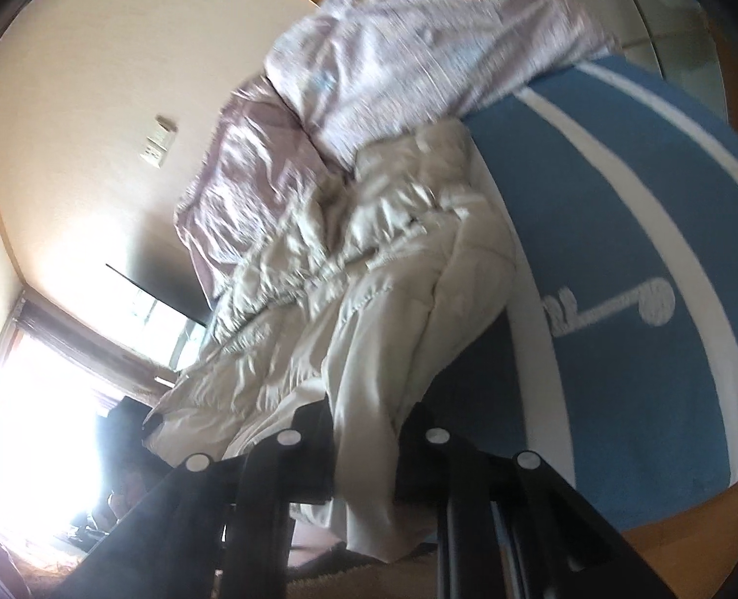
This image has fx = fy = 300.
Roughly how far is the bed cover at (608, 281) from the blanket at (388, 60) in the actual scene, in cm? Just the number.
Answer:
42.0
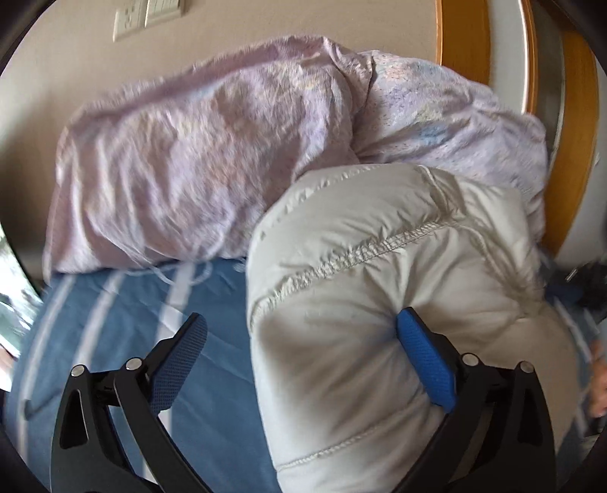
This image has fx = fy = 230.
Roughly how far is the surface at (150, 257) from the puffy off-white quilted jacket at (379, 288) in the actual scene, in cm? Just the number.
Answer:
30.3
